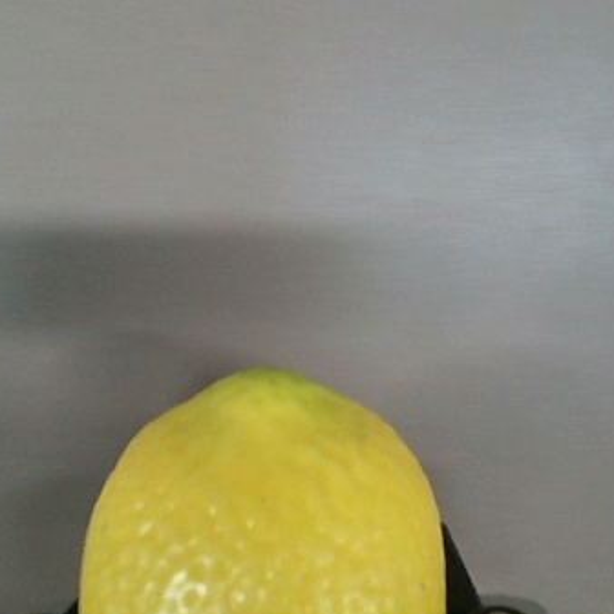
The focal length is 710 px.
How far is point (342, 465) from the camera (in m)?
0.114
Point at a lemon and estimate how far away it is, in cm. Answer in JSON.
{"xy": [264, 582], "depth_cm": 10.0}
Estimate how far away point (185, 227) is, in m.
0.198
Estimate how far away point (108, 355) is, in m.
0.201
